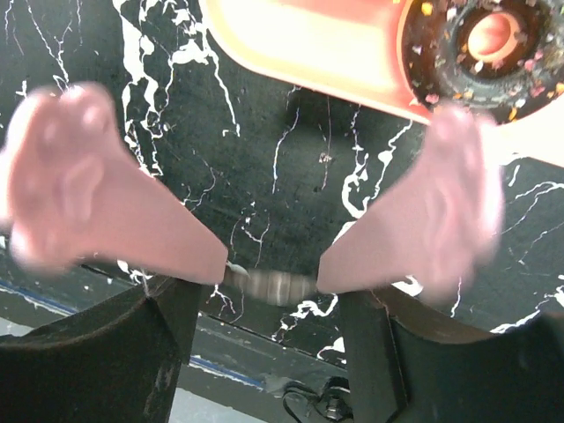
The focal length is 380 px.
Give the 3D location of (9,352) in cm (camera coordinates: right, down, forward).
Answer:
(-3.2, 1.6, 4.4)

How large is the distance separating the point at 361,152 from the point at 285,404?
0.25 meters

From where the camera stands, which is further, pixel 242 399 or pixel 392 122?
pixel 242 399

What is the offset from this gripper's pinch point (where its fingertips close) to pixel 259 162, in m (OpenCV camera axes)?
(-0.007, -0.047, 0.069)

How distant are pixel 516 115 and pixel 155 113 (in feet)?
0.58

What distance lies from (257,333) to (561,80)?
0.25 m

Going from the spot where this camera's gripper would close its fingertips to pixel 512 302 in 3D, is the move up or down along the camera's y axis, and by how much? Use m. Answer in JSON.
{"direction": "down", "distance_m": 0.037}

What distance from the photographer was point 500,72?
139mm

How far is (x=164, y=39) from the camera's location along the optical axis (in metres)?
0.19

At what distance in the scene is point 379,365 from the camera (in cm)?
7.9

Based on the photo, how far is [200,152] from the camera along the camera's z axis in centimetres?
22.4

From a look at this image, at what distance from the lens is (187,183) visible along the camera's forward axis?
0.783ft

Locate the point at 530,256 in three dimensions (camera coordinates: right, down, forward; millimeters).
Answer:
(139, 25, 210)

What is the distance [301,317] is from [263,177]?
11.6cm

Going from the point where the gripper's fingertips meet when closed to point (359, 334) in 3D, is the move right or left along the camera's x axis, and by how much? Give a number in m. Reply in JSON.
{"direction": "right", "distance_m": 0.026}

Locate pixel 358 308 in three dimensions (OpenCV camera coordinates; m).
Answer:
(0.020, 0.026, 0.100)

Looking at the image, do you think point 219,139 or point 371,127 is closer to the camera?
point 371,127

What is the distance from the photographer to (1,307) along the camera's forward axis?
14.59 inches

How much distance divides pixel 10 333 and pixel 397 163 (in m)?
0.42

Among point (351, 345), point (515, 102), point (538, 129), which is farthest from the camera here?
point (538, 129)

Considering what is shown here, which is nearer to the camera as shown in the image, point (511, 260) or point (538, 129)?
point (538, 129)

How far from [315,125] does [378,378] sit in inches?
5.63

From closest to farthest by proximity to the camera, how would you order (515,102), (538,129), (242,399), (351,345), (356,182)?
(351,345) → (515,102) → (538,129) → (356,182) → (242,399)

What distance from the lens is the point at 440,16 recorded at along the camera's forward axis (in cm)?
13.1

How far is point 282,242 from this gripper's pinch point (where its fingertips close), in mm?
97

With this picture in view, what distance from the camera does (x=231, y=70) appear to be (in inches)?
7.60

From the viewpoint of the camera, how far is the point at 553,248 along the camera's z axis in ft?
0.67
